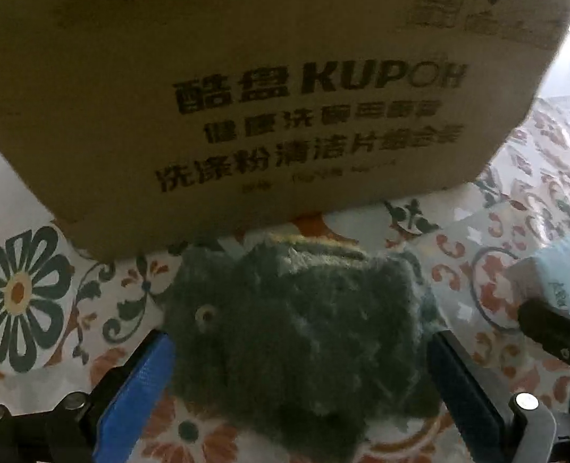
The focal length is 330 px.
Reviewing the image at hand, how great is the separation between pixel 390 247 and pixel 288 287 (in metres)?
0.076

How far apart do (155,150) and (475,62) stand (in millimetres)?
121

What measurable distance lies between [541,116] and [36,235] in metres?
0.450

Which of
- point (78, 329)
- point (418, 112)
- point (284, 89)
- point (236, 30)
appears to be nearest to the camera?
point (236, 30)

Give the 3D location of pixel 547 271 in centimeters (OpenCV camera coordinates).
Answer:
(11.8, 1.7, 11.1)

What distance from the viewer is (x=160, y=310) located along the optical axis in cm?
15.2

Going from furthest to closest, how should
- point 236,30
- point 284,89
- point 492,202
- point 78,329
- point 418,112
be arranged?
point 492,202 → point 78,329 → point 418,112 → point 284,89 → point 236,30

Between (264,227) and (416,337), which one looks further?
(264,227)

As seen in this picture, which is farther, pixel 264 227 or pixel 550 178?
pixel 550 178

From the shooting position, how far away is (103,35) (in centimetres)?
6.2

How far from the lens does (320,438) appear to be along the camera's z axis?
10.8 centimetres

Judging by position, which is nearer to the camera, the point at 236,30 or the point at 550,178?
the point at 236,30

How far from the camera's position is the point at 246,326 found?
4.74 inches

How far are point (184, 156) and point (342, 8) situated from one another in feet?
0.231

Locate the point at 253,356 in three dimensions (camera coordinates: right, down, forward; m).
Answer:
(-0.012, 0.047, 0.117)

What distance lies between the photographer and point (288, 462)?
0.120 meters

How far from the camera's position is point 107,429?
0.202 ft

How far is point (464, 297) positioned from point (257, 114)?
0.142 meters

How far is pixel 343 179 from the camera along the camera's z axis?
149 mm

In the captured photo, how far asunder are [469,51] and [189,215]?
0.133m

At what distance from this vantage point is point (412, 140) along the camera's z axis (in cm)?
13.3

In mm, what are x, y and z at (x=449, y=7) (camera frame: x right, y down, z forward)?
(49, -70, 74)

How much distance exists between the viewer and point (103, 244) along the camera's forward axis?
0.141 meters
